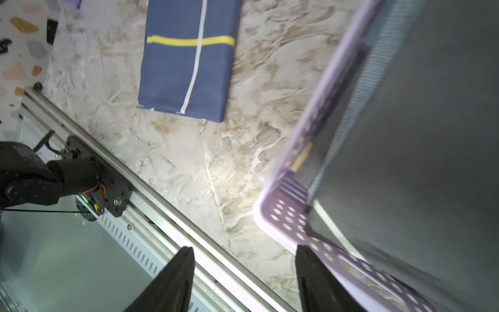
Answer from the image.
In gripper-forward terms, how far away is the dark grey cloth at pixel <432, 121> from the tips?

7.6 centimetres

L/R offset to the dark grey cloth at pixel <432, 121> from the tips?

14.9 centimetres right

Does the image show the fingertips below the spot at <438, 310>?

no

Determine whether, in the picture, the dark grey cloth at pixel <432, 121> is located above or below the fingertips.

above

